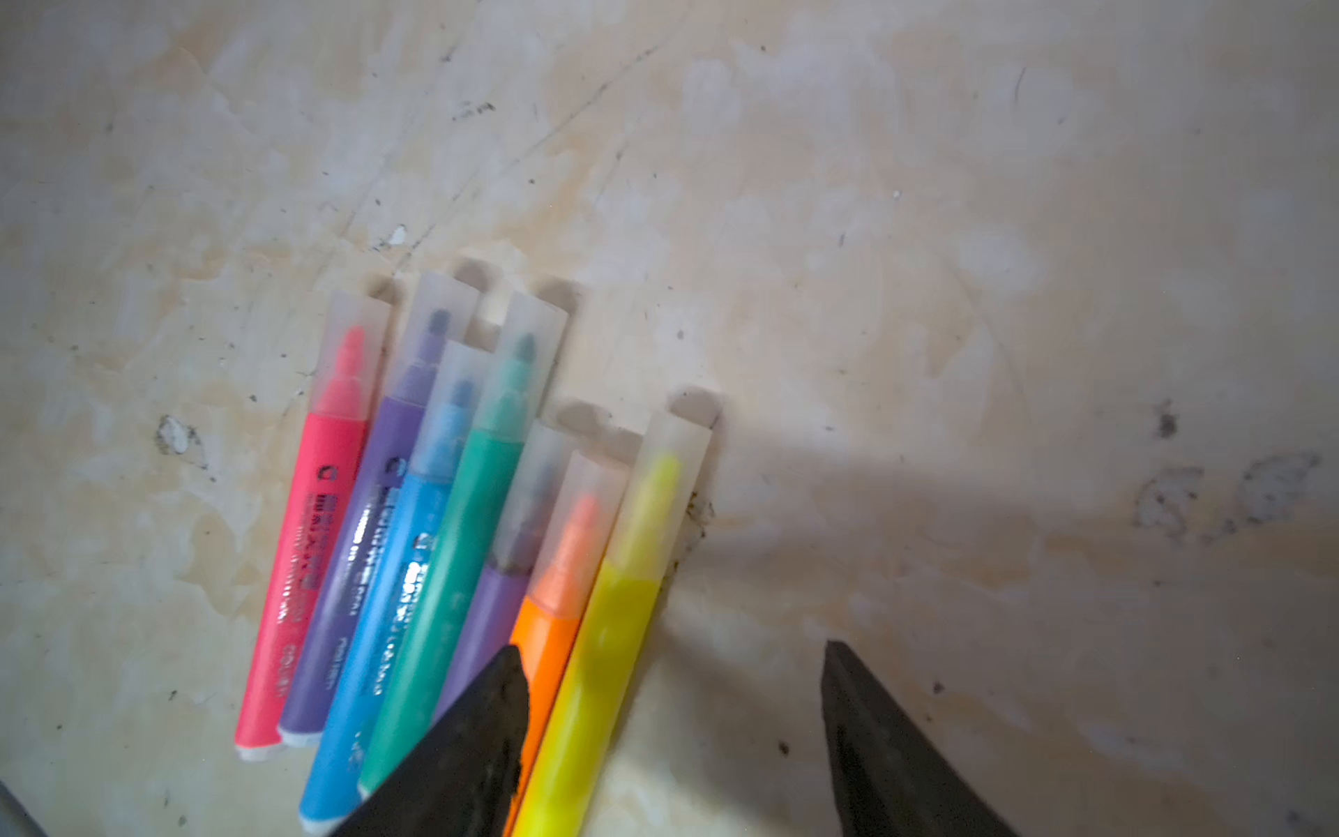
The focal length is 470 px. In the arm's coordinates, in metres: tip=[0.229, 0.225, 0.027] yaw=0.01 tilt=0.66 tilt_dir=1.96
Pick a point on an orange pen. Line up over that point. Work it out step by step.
Orange pen: pixel (546, 639)
Where the gripper would land: (701, 644)
Error right in the picture ≈ -0.035 m
Error up in the picture ≈ 0.001 m
Picture right, in the arm's axes = (cos(yaw), sin(yaw)) = (cos(0.01), sin(0.01)) = (1.000, 0.010)
Picture up, in the arm's axes = (-sin(yaw), cos(yaw)) = (-0.010, 1.000)
Move = error right × picture right + error up × picture up = -0.035 × (1.000, 0.010) + 0.001 × (-0.010, 1.000) = (-0.035, 0.001) m
New position = tip + move = (0.229, 0.225) + (-0.035, 0.001) = (0.194, 0.226) m
Length of the move = √((-0.035)² + 0.001²) = 0.035 m
Lined up to begin with (within 0.02 m)? 0.035 ≥ 0.02, so no
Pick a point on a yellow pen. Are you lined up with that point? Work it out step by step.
Yellow pen: pixel (616, 639)
Where the gripper would land: (701, 644)
Error right in the picture ≈ -0.018 m
Error up in the picture ≈ 0.002 m
Picture right, in the arm's axes = (cos(yaw), sin(yaw)) = (cos(0.01), sin(0.01)) = (1.000, 0.010)
Picture up, in the arm's axes = (-sin(yaw), cos(yaw)) = (-0.010, 1.000)
Move = error right × picture right + error up × picture up = -0.018 × (1.000, 0.010) + 0.002 × (-0.010, 1.000) = (-0.018, 0.002) m
New position = tip + move = (0.229, 0.225) + (-0.018, 0.002) = (0.211, 0.227) m
Length of the move = √((-0.018)² + 0.002²) = 0.018 m
Lined up (within 0.02 m)? 0.018 < 0.02, so yes
